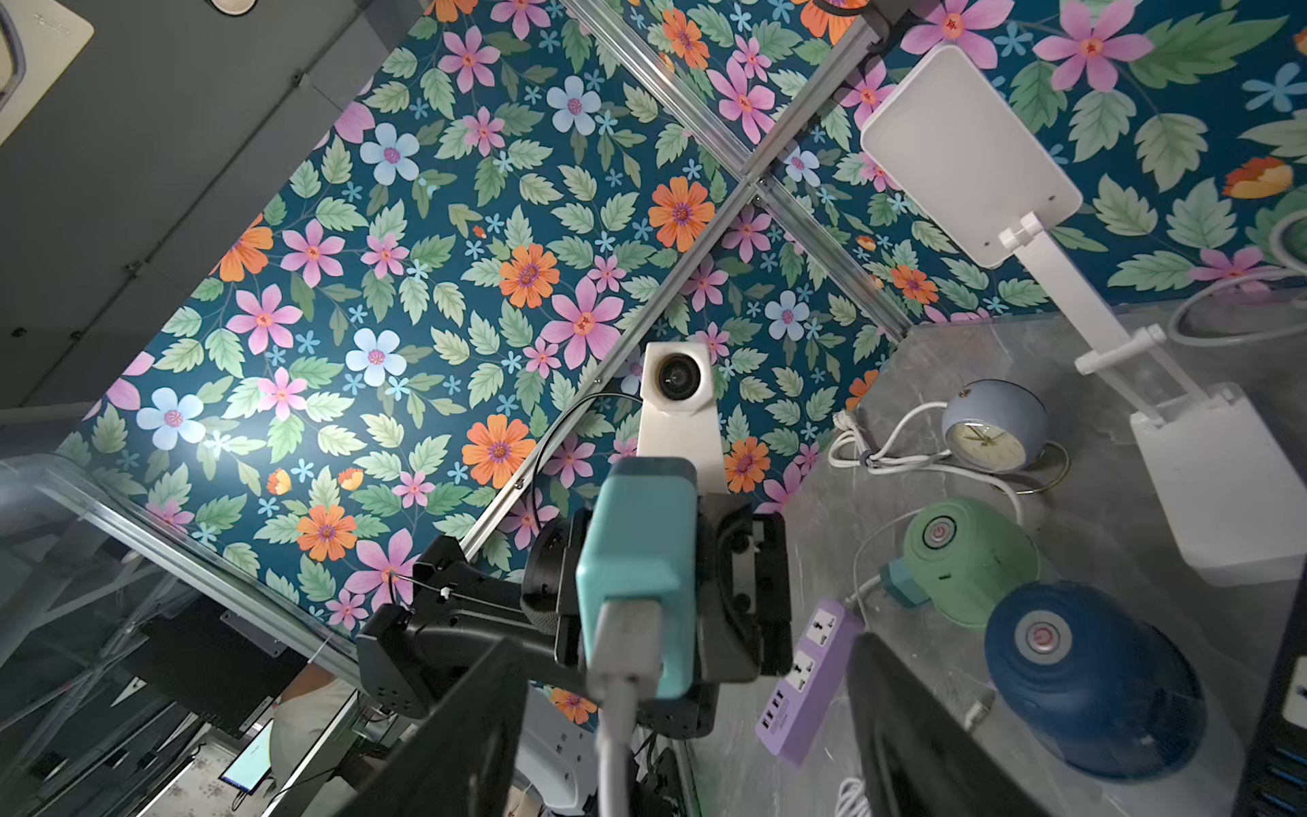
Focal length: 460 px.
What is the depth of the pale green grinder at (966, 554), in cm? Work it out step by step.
Physical size ≈ 7.9 cm
Opposite edges: (925, 593), (1007, 518)
Size in the image = sqrt((1007 - 925)^2 + (593 - 518)^2) = 111 px
Distance from the camera = focal length * physical size / size in the image = 460 * 7.9 / 111 = 32.7 cm
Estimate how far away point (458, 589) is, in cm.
36.0
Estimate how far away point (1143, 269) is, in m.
0.481
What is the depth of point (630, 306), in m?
0.825
